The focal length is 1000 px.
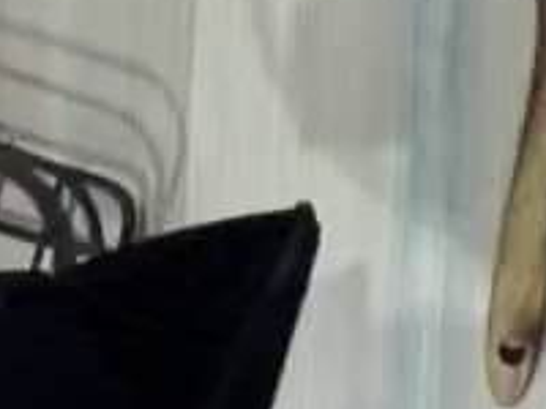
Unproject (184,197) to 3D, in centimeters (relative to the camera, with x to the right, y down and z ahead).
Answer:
(-3.0, -0.3, 37.8)

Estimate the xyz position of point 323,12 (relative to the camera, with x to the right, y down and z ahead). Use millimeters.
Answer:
(17, -68, 356)

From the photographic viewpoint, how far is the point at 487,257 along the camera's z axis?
350 millimetres

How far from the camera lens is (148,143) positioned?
37.9 centimetres

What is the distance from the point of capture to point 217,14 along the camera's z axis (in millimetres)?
367

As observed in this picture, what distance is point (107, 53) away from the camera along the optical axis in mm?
379

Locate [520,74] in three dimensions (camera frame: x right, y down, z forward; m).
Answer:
(0.085, -0.045, 0.339)

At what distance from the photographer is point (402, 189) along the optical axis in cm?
35.5

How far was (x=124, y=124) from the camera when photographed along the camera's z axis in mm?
381

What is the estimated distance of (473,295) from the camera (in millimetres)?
352

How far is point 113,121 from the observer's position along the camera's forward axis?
382 millimetres

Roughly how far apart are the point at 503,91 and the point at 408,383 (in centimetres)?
11.0

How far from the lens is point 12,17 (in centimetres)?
38.8
